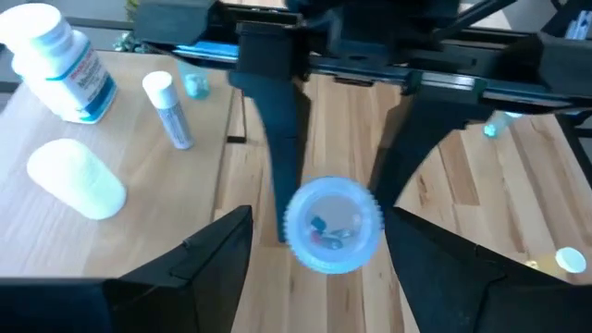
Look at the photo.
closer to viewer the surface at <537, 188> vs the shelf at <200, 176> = The shelf at <200, 176>
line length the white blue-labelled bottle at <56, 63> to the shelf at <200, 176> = 13.0 centimetres
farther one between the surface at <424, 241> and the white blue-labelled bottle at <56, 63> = The white blue-labelled bottle at <56, 63>
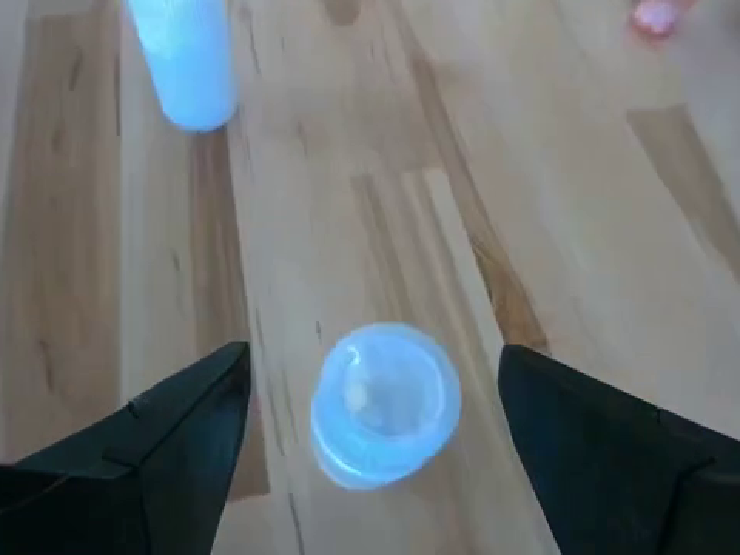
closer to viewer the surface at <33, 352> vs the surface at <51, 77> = The surface at <33, 352>
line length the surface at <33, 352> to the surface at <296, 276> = 9.4 centimetres
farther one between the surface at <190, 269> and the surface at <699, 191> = The surface at <699, 191>
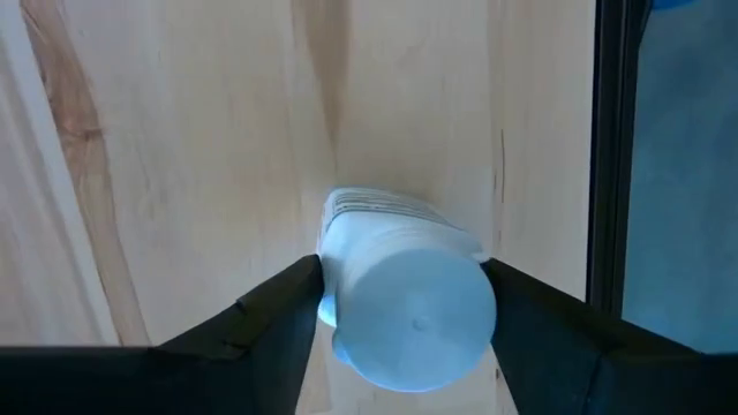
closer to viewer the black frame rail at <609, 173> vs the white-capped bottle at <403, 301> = The white-capped bottle
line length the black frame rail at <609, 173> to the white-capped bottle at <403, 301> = 15.1 centimetres
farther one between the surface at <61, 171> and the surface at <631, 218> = The surface at <631, 218>
